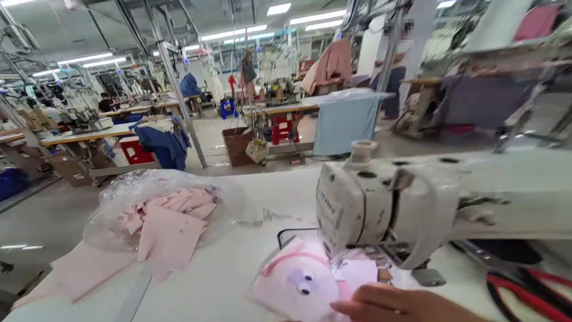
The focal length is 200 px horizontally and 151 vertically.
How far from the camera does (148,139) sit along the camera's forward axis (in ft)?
4.715

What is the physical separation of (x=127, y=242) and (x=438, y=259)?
487 millimetres

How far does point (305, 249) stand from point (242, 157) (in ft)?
5.614

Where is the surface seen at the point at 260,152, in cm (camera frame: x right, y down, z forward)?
(-22.7, -9.8, 175.7)

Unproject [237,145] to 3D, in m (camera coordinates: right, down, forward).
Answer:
(-0.476, -0.202, 1.919)

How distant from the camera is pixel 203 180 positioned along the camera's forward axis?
43.3 cm

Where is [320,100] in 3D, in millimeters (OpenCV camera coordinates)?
(257, -662, 1830)

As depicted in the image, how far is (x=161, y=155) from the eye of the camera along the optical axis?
1.612 m

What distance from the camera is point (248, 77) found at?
1426 millimetres

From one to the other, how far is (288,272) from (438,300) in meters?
0.150

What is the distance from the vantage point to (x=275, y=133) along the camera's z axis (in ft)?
7.585

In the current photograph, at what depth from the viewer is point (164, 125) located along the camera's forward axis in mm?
1498

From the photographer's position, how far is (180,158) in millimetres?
1609

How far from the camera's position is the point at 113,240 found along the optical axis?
0.938 feet

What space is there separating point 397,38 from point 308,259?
2.164m

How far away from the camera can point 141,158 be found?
2.227 meters

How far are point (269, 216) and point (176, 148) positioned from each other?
1.494 meters
